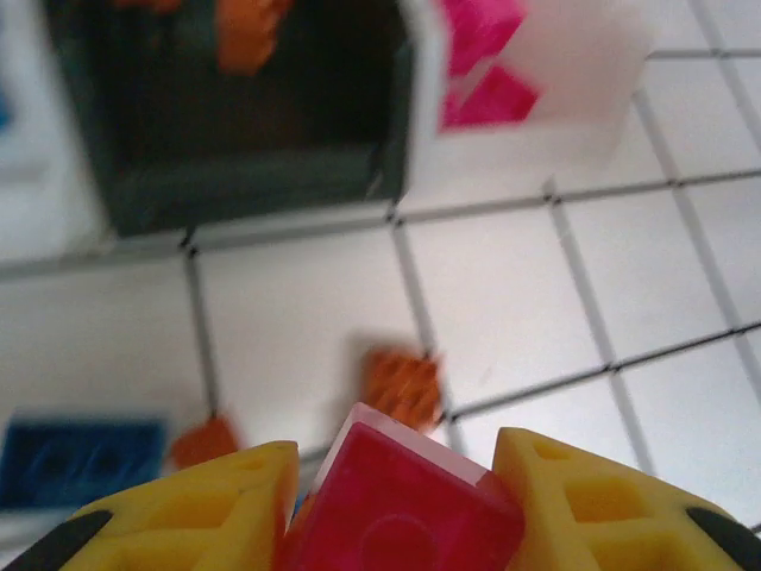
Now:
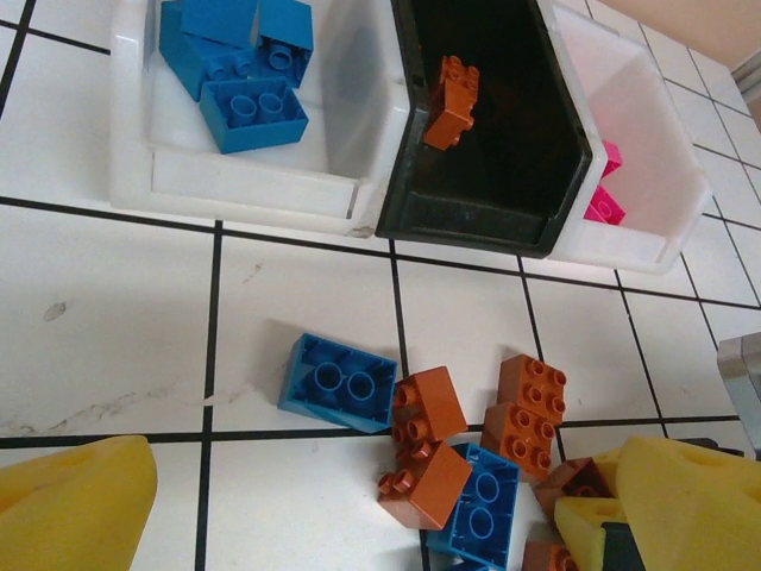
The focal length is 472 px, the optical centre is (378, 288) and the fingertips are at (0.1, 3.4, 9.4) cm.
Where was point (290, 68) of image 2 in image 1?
out of view
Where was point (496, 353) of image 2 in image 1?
[349, 347]
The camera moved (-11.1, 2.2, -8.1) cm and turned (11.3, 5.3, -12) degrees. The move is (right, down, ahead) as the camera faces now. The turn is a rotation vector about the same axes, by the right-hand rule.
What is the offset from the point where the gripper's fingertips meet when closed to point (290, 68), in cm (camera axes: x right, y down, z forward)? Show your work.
In image 1: out of view, so can't triangulate
Depth by eye: about 28.3 cm
Right of the camera = (x - centre x) * depth / focal length = (290 - 378) * 28.3 / 472 = -5.3 cm
Down from the camera = (y - centre y) * depth / focal length = (68 - 288) * 28.3 / 472 = -13.2 cm
Offset = (right, down, depth) - fingertips = (-5.3, -13.2, 28.3) - (0.1, 3.4, 9.4) = (-5.4, -16.6, 18.9) cm
Is that point where the fingertips would close? no
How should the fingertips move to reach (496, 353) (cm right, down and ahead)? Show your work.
In image 1: (349, 347)
Lens distortion: small
With the camera's turn undone = (349, 347) rotated by (-11.3, -5.3, 12) degrees = (280, 433)
Parallax in x = 280 - 496 = -216 px
Pixels from centre = 280 - 378 = -98 px
Depth = (focal length * move right - pixels from centre * move ahead) / parallax = (472 * (-11.1) - (-98) * (-8.1)) / (-216) = (-5239.2 - 793.8) / (-216) = -6033 / (-216) = 27.9 cm
Right of the camera = (x - centre x) * depth / focal length = (496 - 378) * 27.9 / 472 = 7.0 cm
Down from the camera = (y - centre y) * depth / focal length = (353 - 288) * 27.9 / 472 = 3.8 cm
Offset = (right, down, depth) - fingertips = (7.0, 3.8, 27.9) - (0.1, 3.4, 9.4) = (6.9, 0.4, 18.5) cm
Is that point where the fingertips would close? no
